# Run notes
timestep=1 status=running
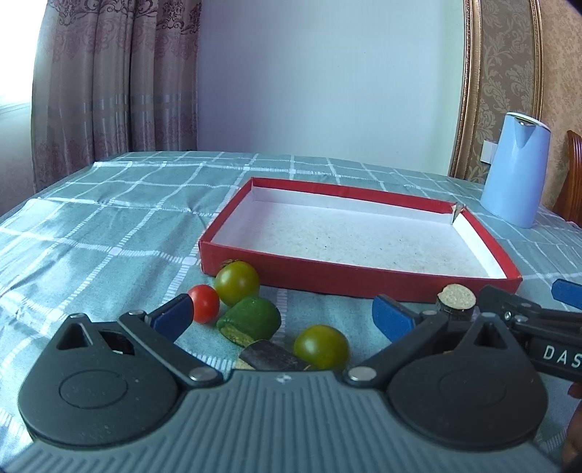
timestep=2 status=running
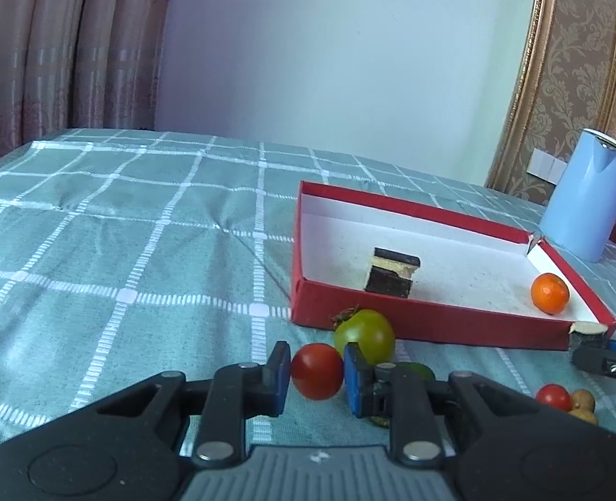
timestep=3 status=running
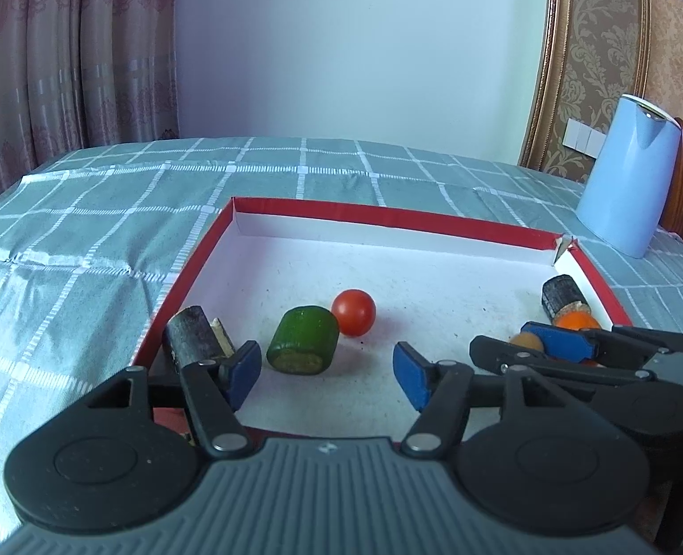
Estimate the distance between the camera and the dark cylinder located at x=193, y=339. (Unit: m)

0.136 m

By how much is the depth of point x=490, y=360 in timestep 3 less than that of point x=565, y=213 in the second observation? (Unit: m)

0.343 m

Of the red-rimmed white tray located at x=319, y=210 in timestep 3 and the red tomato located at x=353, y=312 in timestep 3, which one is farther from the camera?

the red-rimmed white tray

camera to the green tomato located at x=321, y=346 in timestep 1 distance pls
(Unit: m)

0.141 m

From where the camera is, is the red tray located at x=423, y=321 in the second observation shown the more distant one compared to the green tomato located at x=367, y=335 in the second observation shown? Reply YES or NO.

YES

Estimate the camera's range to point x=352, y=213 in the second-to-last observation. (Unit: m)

0.373 m

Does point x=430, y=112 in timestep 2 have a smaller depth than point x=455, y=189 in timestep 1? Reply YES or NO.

NO

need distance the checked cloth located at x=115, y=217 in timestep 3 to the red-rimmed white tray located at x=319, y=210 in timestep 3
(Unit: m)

0.211 m

